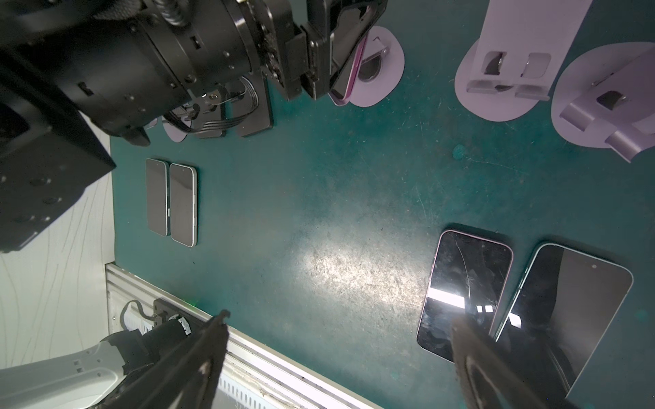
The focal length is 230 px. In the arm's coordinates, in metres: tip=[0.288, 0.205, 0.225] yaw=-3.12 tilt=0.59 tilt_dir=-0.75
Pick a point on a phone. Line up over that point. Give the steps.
Phone: at (471, 264)
Where the gripper would land: (410, 230)
Gap right in the picture ~ 0.066 m
Gap up in the picture ~ -0.029 m
Picture right, in the arm's axes = (cos(yaw), sin(yaw)) = (cos(-3.12), sin(-3.12)) = (-1.000, -0.022)
Picture up, in the arm's axes = (-sin(yaw), cos(yaw)) = (0.022, -1.000)
Move = gap right * picture right + gap up * picture up = 0.066 * (-1.000, -0.022) + (-0.029) * (0.022, -1.000) = (-0.067, 0.028) m
Target = tip + move = (0.288, 0.205) + (-0.067, 0.028) = (0.221, 0.233) m
Distance to move = sqrt((-0.067)**2 + 0.028**2) = 0.073 m
Lined up to begin with (within 0.02 m)? 0.073 >= 0.02, so no
